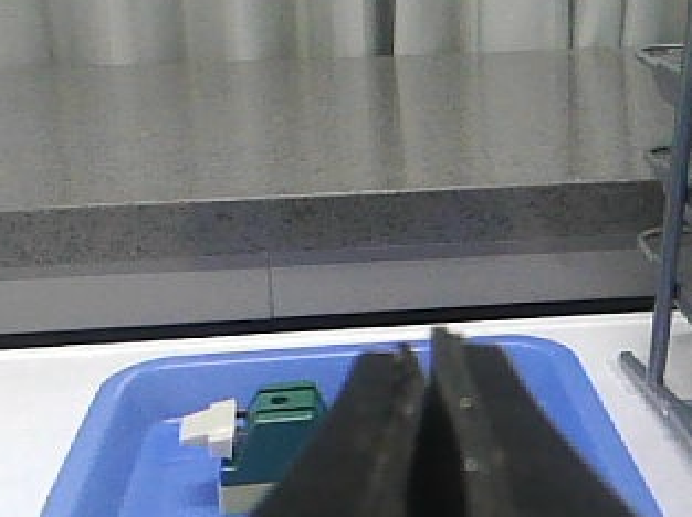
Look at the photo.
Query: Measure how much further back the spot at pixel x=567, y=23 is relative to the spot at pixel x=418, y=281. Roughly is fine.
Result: 0.52 m
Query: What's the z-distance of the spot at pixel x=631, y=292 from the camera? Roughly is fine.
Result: 0.74 m
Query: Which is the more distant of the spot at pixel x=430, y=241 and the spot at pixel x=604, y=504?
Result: The spot at pixel x=430, y=241
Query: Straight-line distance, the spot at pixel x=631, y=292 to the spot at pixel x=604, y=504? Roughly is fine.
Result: 0.68 m
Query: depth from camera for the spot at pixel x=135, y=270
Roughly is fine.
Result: 0.73 m
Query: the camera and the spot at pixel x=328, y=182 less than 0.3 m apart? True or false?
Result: False
